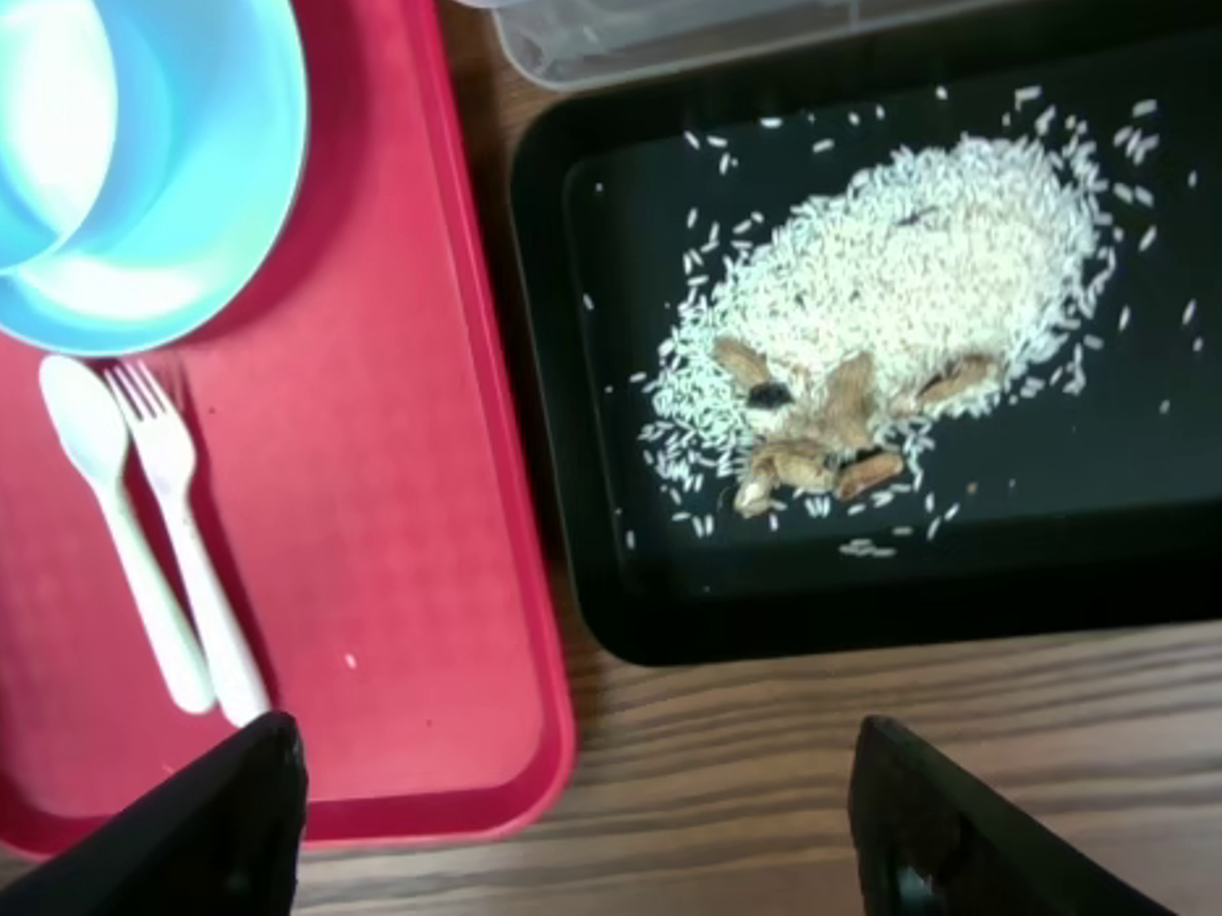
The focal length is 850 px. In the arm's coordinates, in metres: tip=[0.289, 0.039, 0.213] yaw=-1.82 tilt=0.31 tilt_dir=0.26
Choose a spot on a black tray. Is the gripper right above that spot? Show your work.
Black tray: at (1202, 511)
Where the gripper would land: (671, 446)
Offset right in the image ≈ 0.178 m
Offset up in the image ≈ -0.015 m
Image right, in the arm's axes = (cos(yaw), sin(yaw)) = (cos(-1.82), sin(-1.82)) = (-0.247, -0.969)
Image up, in the arm's axes = (-sin(yaw), cos(yaw)) = (0.969, -0.247)
Move = offset right × image right + offset up × image up = 0.178 × (-0.247, -0.969) + (-0.015) × (0.969, -0.247) = (-0.059, -0.169) m
Goal = tip + move = (0.289, 0.039) + (-0.059, -0.169) = (0.230, -0.130) m
Distance to move = √((-0.059)² + (-0.169)²) = 0.179 m
Lined up (within 0.02 m)? 0.179 ≥ 0.02, so no
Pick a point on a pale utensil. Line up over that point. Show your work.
Pale utensil: at (87, 417)
Where the gripper would land: (671, 446)
Offset right in the image ≈ -0.236 m
Offset up in the image ≈ 0.004 m
Image right, in the arm's axes = (cos(yaw), sin(yaw)) = (cos(-1.82), sin(-1.82)) = (-0.247, -0.969)
Image up, in the arm's axes = (-sin(yaw), cos(yaw)) = (0.969, -0.247)
Move = offset right × image right + offset up × image up = -0.236 × (-0.247, -0.969) + 0.004 × (0.969, -0.247) = (0.062, 0.228) m
Goal = tip + move = (0.289, 0.039) + (0.062, 0.228) = (0.351, 0.267) m
Distance to move = √(0.062² + 0.228²) = 0.236 m
Lined up already (within 0.02 m)? 0.236 ≥ 0.02, so no
